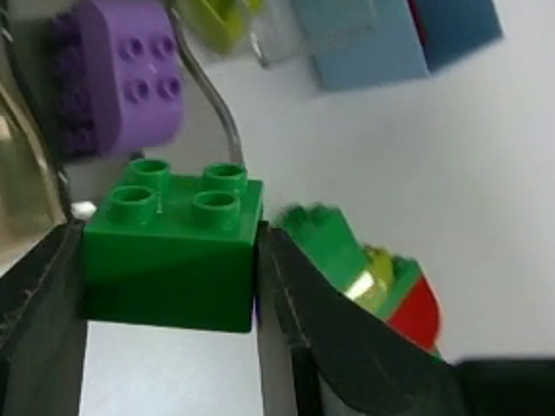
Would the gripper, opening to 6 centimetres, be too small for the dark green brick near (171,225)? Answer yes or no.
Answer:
no
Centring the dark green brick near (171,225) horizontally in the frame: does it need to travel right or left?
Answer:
right
